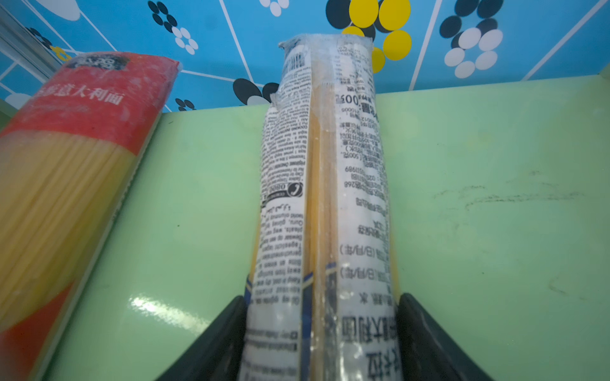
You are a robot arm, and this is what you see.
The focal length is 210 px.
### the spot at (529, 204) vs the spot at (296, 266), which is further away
The farther one is the spot at (529, 204).

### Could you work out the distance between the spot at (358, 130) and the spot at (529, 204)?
My estimate is 10.6 cm.

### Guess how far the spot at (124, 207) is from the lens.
The camera is 13.8 cm from the spot at (124, 207).

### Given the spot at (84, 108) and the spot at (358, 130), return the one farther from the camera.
The spot at (84, 108) is the more distant one.

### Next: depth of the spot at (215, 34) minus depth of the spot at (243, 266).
Roughly 19.2 cm farther from the camera.

